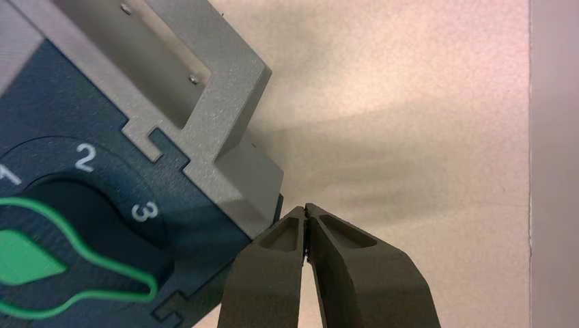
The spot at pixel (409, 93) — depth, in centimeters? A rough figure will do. Around 18 cm.
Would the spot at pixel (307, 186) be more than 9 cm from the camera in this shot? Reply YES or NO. YES.
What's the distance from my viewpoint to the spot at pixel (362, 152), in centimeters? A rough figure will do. 19 cm from the camera.
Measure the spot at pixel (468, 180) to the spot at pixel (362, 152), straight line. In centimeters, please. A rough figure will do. Straight line: 7 cm.
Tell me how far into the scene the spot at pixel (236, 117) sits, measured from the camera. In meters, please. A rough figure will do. I'd estimate 0.10 m.
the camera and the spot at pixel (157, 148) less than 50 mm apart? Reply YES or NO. NO.
